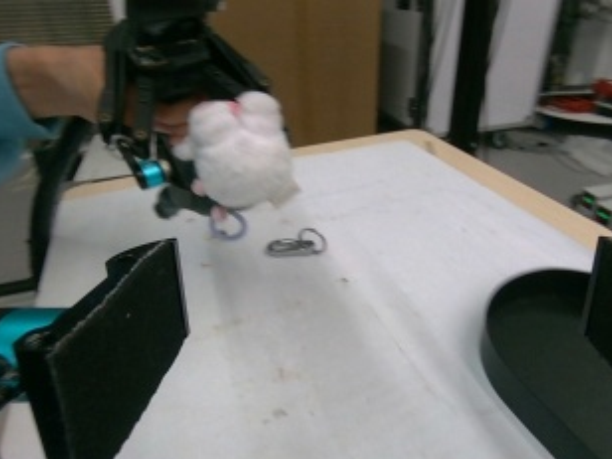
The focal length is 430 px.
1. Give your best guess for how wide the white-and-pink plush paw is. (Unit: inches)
2 inches
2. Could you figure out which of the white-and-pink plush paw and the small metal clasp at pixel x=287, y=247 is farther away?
the small metal clasp
